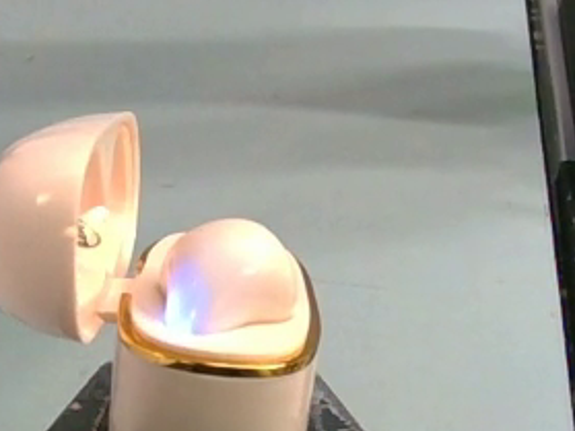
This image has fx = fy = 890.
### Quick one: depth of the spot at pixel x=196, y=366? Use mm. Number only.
89

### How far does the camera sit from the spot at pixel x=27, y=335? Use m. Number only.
0.481

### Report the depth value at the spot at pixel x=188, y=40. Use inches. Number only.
25.7

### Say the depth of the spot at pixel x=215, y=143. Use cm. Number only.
58.2

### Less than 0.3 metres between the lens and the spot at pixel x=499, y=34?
No

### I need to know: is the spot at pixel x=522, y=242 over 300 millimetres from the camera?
Yes

